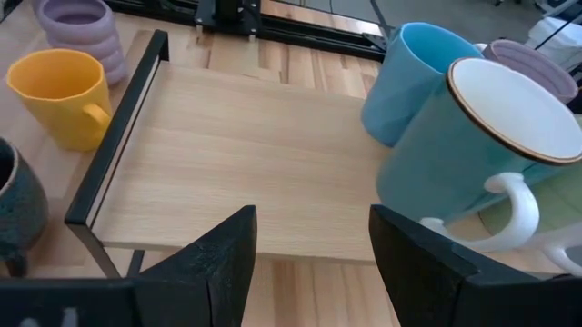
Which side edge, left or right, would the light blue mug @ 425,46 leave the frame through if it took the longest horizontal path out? left
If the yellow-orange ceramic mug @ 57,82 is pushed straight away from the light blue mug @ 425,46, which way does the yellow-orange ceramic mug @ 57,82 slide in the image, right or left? left
